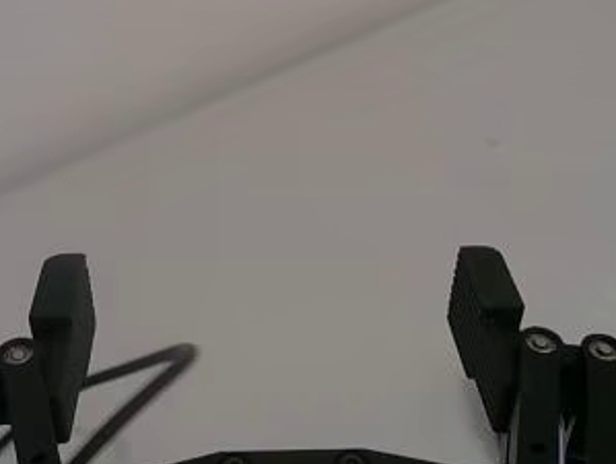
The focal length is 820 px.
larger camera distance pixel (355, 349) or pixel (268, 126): Pixel (268, 126)
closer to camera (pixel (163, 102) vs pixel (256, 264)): Pixel (256, 264)
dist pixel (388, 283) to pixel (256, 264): 6.5 cm
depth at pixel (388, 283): 35.8 cm
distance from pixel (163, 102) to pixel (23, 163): 9.8 cm
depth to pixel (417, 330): 33.3 cm
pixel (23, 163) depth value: 49.8 cm
